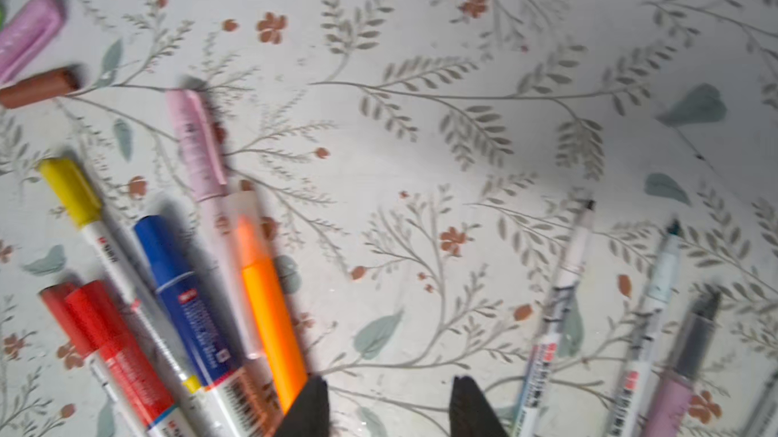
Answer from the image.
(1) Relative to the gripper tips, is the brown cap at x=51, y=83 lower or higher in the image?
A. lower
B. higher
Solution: B. higher
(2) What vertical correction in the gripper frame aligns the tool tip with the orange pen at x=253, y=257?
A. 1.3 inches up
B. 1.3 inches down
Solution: B. 1.3 inches down
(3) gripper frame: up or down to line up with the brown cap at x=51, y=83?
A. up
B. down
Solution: A. up
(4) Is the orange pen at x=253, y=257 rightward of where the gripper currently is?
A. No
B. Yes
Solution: A. No
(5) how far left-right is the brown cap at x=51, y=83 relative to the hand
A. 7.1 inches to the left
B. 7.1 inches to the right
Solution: A. 7.1 inches to the left
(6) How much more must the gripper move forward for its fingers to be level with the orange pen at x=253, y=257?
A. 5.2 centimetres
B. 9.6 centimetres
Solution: B. 9.6 centimetres
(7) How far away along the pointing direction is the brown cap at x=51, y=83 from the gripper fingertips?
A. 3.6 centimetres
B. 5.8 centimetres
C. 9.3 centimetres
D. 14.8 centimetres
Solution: D. 14.8 centimetres
